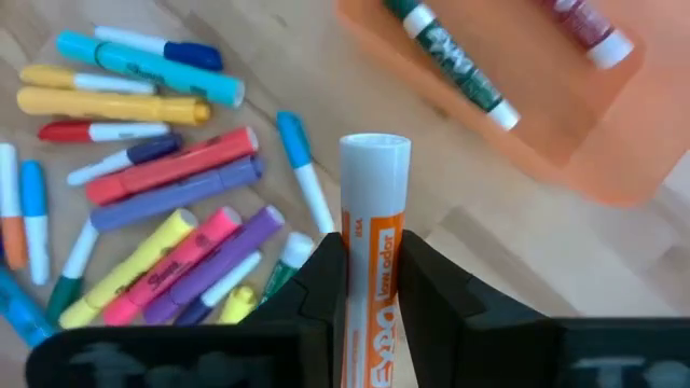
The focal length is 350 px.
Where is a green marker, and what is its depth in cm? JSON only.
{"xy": [425, 30], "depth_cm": 20.9}
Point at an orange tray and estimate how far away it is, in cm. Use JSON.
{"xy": [597, 140], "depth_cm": 22.5}
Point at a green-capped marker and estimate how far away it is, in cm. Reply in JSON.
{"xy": [66, 294], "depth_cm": 25.0}
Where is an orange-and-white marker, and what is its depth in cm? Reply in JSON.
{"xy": [374, 152], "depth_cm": 8.5}
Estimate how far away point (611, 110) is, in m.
0.222
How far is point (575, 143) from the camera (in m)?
0.225
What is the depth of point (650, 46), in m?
0.217
